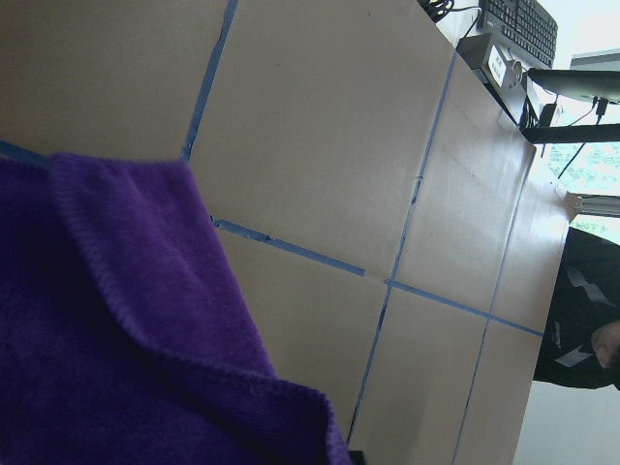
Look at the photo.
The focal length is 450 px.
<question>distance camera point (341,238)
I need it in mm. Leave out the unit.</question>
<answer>609</answer>
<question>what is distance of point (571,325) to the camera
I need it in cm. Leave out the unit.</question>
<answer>145.1</answer>
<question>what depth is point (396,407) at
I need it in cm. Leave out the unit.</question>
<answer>76.6</answer>
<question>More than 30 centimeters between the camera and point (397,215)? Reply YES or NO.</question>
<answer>YES</answer>
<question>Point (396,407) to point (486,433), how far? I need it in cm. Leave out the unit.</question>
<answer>44.4</answer>
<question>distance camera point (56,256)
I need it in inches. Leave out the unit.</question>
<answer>13.1</answer>
